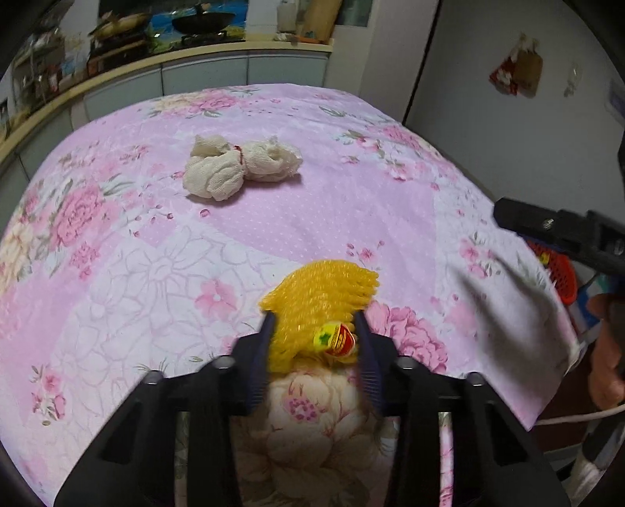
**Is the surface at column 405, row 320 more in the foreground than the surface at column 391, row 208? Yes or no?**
yes

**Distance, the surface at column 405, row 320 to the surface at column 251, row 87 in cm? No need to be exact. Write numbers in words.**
forty-seven centimetres

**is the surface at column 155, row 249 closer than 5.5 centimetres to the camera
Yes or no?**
no

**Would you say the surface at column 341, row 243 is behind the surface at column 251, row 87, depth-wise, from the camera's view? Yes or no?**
no

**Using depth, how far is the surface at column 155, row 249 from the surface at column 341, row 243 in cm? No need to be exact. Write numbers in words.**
thirteen centimetres

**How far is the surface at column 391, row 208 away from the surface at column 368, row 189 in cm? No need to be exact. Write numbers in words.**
three centimetres

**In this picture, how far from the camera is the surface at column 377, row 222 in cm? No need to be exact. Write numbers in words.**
eighteen centimetres

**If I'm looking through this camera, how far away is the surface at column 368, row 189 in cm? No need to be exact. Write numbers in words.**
twenty-one centimetres

